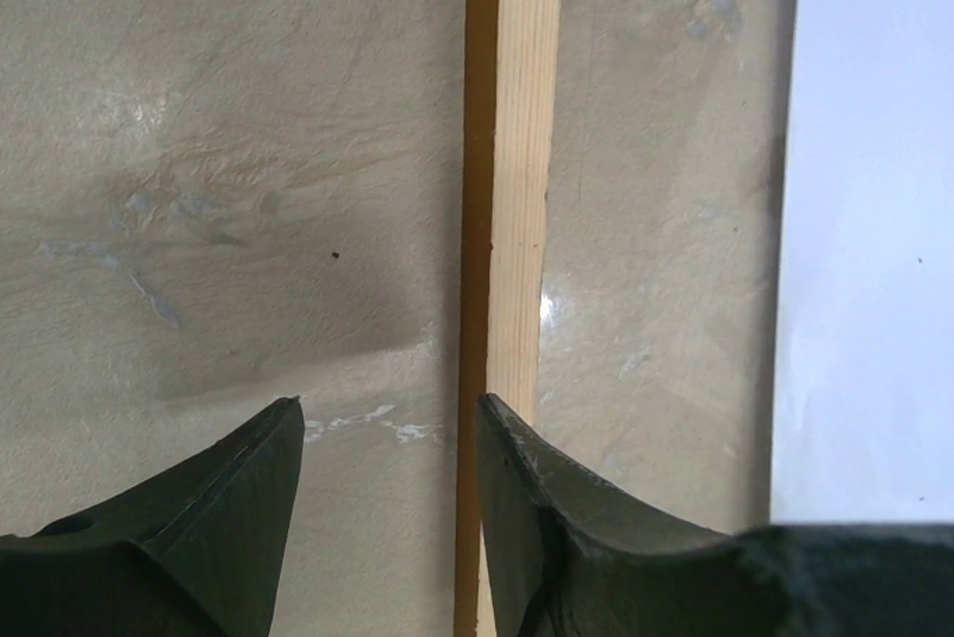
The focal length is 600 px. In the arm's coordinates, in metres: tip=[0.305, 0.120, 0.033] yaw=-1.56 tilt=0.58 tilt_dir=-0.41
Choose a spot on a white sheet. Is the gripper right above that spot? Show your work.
White sheet: pixel (891, 290)
Spot straight below the gripper: (371, 371)
Offset right in the picture ≈ 0.193 m
Offset up in the picture ≈ 0.010 m
Picture right, in the arm's axes = (cos(yaw), sin(yaw)) = (cos(-1.56), sin(-1.56)) = (0.011, -1.000)
Picture up, in the arm's axes = (-sin(yaw), cos(yaw)) = (1.000, 0.011)
Move = offset right × picture right + offset up × picture up = 0.193 × (0.011, -1.000) + 0.010 × (1.000, 0.011) = (0.012, -0.193) m
Target = tip + move = (0.305, 0.120) + (0.012, -0.193) = (0.317, -0.073) m
Length of the move = √(0.012² + (-0.193)²) = 0.193 m
Lined up (within 0.02 m)? 0.193 ≥ 0.02, so no
